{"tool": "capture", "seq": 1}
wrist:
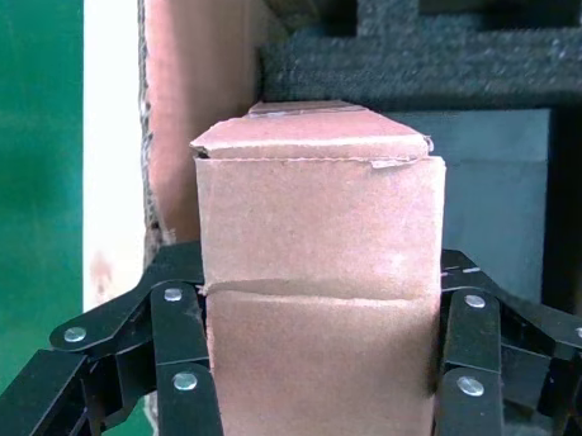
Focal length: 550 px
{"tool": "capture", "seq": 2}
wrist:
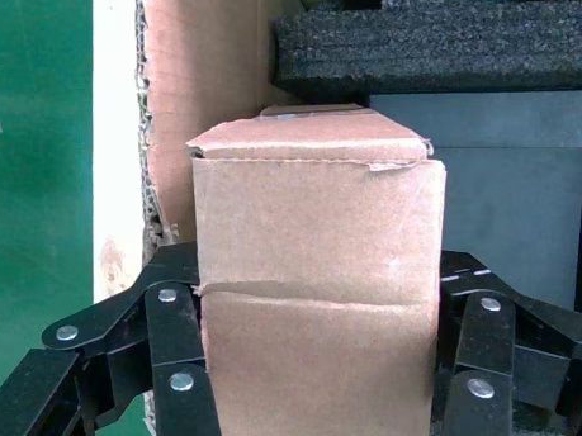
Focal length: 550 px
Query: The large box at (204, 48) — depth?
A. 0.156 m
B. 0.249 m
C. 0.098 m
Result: B. 0.249 m
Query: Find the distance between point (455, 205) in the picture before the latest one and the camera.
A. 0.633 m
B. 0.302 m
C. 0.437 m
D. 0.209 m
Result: C. 0.437 m
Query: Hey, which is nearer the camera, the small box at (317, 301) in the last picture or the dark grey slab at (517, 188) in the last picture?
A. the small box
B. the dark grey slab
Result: A. the small box
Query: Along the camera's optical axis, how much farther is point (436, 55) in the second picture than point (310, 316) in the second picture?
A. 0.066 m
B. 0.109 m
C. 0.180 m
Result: C. 0.180 m
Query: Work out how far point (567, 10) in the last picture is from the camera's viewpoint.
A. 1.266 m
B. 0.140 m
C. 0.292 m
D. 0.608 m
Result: C. 0.292 m
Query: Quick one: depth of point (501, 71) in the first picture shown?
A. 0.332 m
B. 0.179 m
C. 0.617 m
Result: A. 0.332 m
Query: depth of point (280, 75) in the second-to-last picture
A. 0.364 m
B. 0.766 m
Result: A. 0.364 m
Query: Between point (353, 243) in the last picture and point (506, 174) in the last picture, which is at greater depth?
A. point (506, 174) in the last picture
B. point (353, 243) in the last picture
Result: A. point (506, 174) in the last picture
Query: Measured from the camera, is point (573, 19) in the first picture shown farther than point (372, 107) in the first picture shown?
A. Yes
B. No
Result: B. No
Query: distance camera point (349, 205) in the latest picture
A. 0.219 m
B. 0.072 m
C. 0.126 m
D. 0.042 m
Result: C. 0.126 m
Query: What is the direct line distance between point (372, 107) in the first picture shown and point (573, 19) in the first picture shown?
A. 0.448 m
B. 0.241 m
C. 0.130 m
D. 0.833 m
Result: C. 0.130 m
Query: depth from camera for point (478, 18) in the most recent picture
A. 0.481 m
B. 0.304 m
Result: B. 0.304 m
